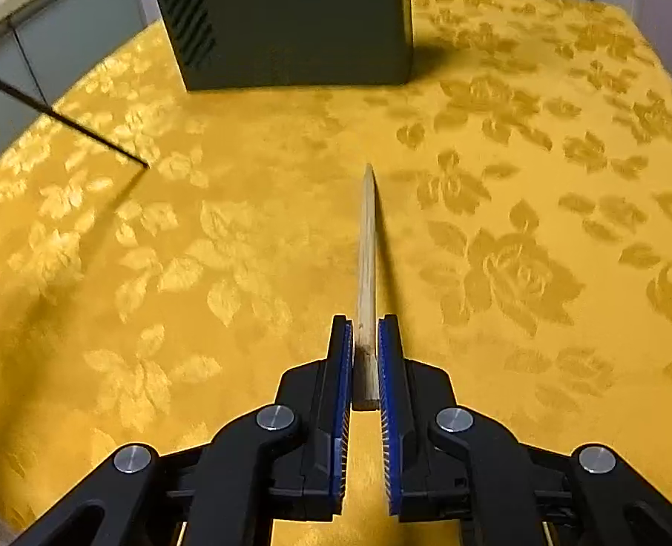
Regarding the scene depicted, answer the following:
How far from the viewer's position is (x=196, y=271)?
0.810 feet

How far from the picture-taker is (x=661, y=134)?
26.7cm

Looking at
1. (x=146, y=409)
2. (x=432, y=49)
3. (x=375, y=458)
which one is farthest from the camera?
(x=432, y=49)

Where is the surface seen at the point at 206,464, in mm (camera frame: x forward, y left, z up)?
(71, 22, -33)

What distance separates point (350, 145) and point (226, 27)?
0.498 feet

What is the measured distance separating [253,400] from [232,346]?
0.101 feet

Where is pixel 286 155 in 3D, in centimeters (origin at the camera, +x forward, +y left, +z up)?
(30.2, 3.4, 7.9)

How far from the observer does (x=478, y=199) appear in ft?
0.827

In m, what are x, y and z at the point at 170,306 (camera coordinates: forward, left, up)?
(0.234, 0.088, -0.020)

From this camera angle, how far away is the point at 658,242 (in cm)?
21.1

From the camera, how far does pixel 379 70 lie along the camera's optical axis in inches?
13.06

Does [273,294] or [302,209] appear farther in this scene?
[302,209]

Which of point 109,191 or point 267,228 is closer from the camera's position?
point 267,228

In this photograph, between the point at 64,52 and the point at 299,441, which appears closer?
the point at 299,441

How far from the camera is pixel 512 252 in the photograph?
225 mm

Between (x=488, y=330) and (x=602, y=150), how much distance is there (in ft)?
0.552

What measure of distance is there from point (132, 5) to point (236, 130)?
1049 mm

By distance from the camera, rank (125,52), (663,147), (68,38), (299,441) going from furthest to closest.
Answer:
1. (68,38)
2. (125,52)
3. (663,147)
4. (299,441)

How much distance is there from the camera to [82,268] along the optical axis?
26.1 cm

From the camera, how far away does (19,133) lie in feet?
2.560

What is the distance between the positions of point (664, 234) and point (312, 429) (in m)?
0.238

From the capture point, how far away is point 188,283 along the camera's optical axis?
24.3 centimetres

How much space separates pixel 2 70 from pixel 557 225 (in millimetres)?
1010
